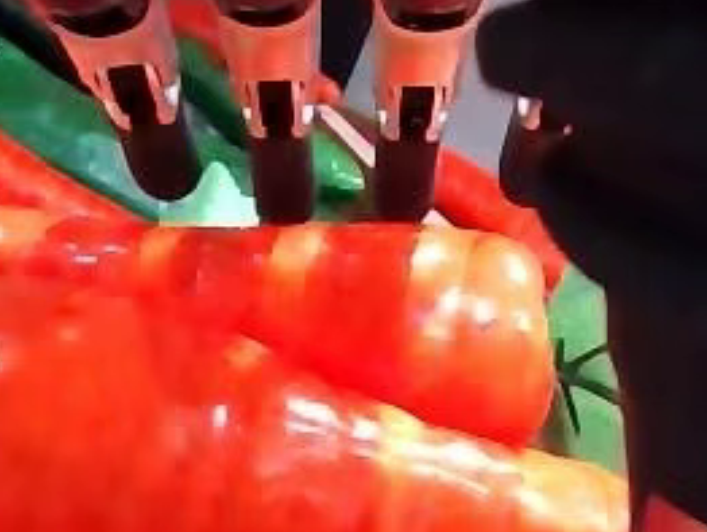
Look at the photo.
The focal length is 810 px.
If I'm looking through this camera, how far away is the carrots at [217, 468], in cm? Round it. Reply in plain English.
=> I'd say 11 cm.
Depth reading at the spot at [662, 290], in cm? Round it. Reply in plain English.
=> Depth: 6 cm.
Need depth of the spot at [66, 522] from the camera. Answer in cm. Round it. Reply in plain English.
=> 10 cm.
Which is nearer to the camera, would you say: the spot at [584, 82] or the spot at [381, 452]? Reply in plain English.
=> That's the spot at [584, 82].
